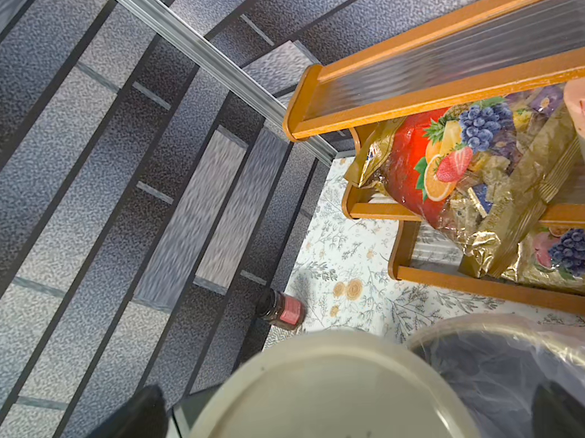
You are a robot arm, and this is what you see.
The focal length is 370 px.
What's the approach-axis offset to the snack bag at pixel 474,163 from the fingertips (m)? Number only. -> 0.287
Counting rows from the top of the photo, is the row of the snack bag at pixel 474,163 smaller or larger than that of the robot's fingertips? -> smaller
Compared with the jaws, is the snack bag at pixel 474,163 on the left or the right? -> right
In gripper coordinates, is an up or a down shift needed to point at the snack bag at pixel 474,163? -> down
